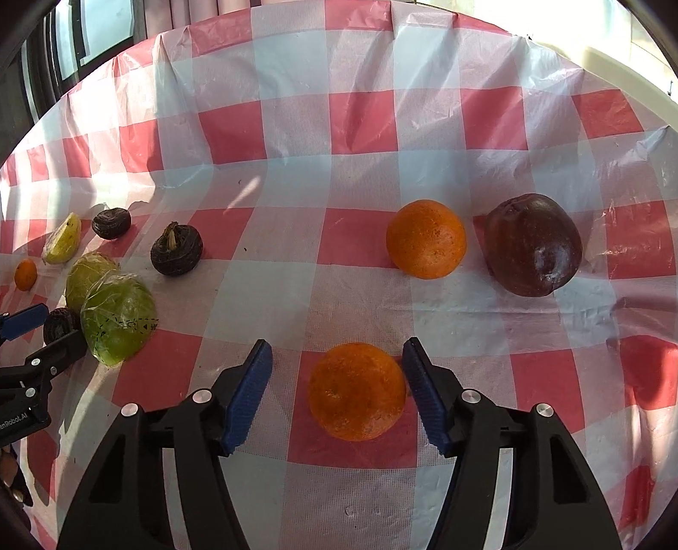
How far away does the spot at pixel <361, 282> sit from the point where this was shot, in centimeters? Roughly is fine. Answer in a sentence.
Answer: The spot at pixel <361, 282> sits 15 centimeters from the camera.
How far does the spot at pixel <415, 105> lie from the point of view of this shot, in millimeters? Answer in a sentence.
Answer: The spot at pixel <415, 105> sits 173 millimeters from the camera.
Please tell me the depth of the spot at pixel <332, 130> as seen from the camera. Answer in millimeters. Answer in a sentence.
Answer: From the viewpoint of this photo, the spot at pixel <332, 130> is 196 millimeters away.
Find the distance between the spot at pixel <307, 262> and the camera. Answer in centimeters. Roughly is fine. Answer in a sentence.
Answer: Measured from the camera, the spot at pixel <307, 262> is 16 centimeters away.
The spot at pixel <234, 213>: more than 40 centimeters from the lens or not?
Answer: No
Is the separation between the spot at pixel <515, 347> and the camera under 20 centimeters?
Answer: Yes
